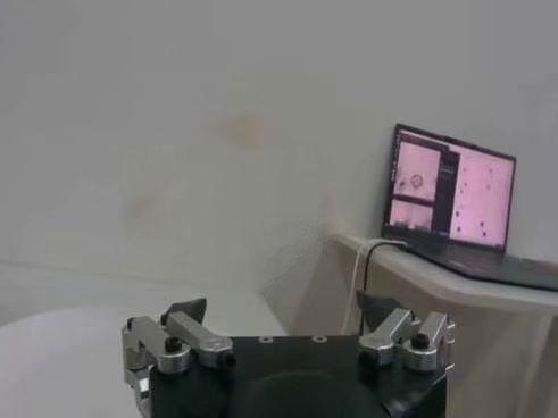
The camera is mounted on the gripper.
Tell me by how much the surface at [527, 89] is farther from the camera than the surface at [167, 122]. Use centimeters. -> 28 centimetres
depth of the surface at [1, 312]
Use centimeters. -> 47 centimetres
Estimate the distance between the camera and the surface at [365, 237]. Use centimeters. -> 86 centimetres
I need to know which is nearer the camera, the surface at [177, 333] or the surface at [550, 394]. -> the surface at [177, 333]
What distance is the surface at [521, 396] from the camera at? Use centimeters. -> 107 centimetres
